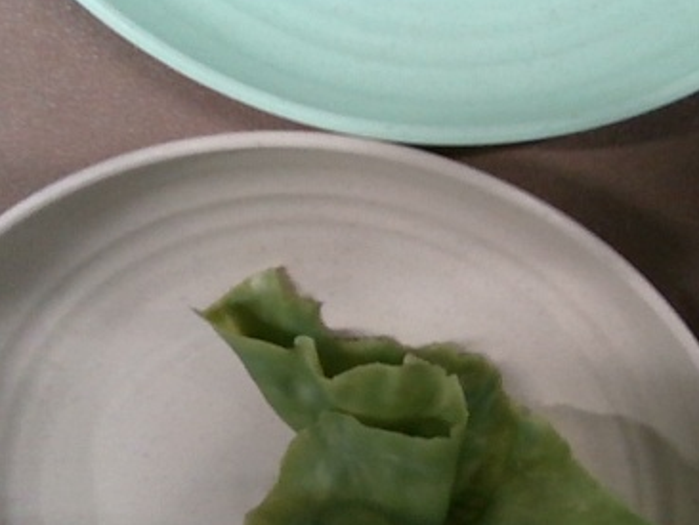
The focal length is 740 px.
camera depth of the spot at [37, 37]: 6.5 inches
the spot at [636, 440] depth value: 6.1 inches
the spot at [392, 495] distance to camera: 6.0 inches
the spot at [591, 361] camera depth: 6.0 inches
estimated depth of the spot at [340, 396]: 5.9 inches
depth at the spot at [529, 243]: 5.7 inches
